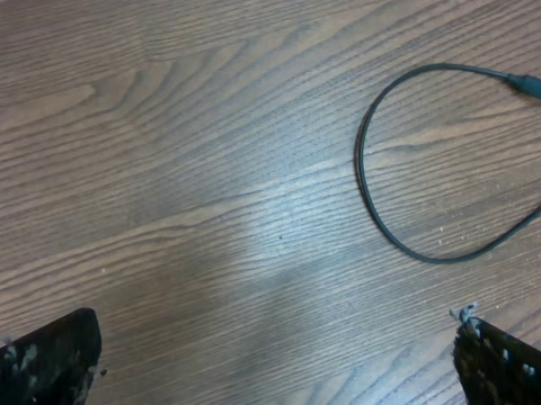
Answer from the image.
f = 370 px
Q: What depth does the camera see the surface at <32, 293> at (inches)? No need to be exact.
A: Looks like 11 in.
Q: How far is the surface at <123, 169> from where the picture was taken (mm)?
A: I'd say 292 mm.
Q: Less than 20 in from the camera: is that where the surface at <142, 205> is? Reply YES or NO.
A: YES
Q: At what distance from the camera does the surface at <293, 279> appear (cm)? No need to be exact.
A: 29 cm or so.
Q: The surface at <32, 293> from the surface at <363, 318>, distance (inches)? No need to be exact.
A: Estimated: 10 in.
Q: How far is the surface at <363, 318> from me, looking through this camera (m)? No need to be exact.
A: I'd say 0.29 m.
